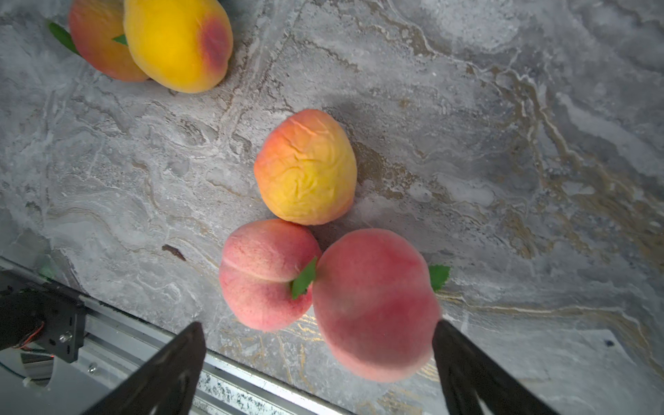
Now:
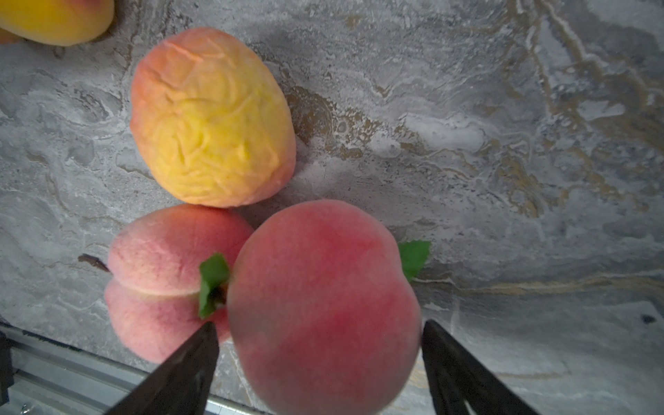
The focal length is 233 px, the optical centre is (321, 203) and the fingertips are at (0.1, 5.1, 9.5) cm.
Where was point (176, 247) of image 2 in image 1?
[282, 249]
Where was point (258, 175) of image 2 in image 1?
[336, 207]
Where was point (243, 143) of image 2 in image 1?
[334, 187]
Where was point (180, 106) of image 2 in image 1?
[302, 163]
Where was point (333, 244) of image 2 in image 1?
[392, 260]
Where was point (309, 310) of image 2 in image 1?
[379, 297]
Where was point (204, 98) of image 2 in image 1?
[317, 159]
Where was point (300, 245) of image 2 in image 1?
[372, 257]
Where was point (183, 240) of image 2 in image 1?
[285, 245]
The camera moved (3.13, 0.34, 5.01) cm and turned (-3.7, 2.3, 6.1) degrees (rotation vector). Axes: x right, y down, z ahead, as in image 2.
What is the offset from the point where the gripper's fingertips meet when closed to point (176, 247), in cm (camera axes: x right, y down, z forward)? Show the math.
In image 1: (282, 249)
Lens distortion: small
With the camera's turn undone = (282, 249) rotated by (3.7, -2.3, -6.1) degrees = (277, 238)
Shift in x = 277 - 176 = 101 px
Pixels from centre = 277 - 321 = -44 px
Depth = (focal length * move right - pixels from centre * move ahead) / shift = (233 * 3.13 - (-44) * 5.01) / 101 = (729.29 - (-220.44)) / 101 = 949.73 / 101 = 9.4 cm
Right of the camera = (x - centre x) * depth / focal length = (176 - 321) * 9.4 / 233 = -5.8 cm
Down from the camera = (y - centre y) * depth / focal length = (247 - 203) * 9.4 / 233 = 1.8 cm
From the fingertips = (right, down, depth) - fingertips = (-5.8, 1.8, 9.4) - (0.1, 5.1, 9.5) = (-5.9, -3.3, -0.1) cm
Is that point where the fingertips would close? no
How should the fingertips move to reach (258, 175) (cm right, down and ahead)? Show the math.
In image 1: (336, 207)
Lens distortion: small
With the camera's turn undone = (336, 207) rotated by (3.7, -2.3, -6.1) degrees = (326, 191)
Shift in x = 326 - 258 = 68 px
Pixels from centre = 326 - 321 = 5 px
Depth = (focal length * move right - pixels from centre * move ahead) / shift = (233 * 3.13 - 5 * 5.01) / 68 = (729.29 - 25.05) / 68 = 704.24 / 68 = 10.4 cm
Right of the camera = (x - centre x) * depth / focal length = (258 - 321) * 10.4 / 233 = -2.8 cm
Down from the camera = (y - centre y) * depth / focal length = (175 - 203) * 10.4 / 233 = -1.2 cm
From the fingertips = (right, down, depth) - fingertips = (-2.8, -1.2, 10.4) - (0.1, 5.1, 9.5) = (-2.9, -6.3, 0.9) cm
Is that point where the fingertips would close? no
